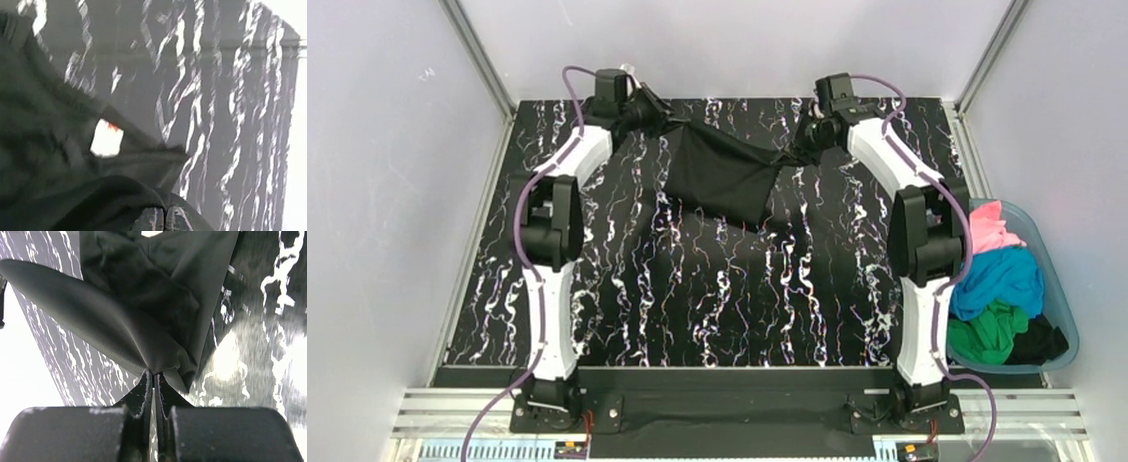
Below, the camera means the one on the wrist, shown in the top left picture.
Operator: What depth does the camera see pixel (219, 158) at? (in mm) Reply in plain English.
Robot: Relative to the camera, pixel (219, 158) sits at a depth of 487 mm.
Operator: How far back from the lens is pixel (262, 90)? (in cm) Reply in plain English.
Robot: Looking through the camera, pixel (262, 90) is about 59.5 cm away.
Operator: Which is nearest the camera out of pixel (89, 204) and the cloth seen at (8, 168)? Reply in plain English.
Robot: Comparing pixel (89, 204) with the cloth seen at (8, 168), the nearer to the camera is the cloth seen at (8, 168).
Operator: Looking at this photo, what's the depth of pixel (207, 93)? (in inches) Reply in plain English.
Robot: The distance between the lens and pixel (207, 93) is 17.8 in.
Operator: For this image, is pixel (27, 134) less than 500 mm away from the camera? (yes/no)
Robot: Yes
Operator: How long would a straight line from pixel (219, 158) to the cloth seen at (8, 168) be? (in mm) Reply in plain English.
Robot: The distance separating pixel (219, 158) and the cloth seen at (8, 168) is roughly 298 mm.
